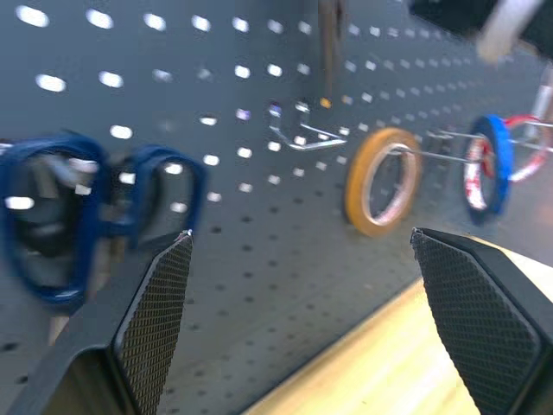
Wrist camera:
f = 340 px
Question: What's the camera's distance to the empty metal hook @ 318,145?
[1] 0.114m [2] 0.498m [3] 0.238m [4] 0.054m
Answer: [3] 0.238m

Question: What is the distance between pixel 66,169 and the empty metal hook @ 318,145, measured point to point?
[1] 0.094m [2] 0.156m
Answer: [2] 0.156m

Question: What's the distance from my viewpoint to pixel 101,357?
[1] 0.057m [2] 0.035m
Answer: [1] 0.057m

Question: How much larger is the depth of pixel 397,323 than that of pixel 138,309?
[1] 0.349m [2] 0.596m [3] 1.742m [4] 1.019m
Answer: [1] 0.349m

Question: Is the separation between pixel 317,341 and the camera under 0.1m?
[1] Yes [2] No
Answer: [2] No

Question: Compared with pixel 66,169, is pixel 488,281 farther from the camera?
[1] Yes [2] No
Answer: [2] No

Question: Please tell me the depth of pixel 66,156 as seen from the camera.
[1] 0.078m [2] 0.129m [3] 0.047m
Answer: [2] 0.129m

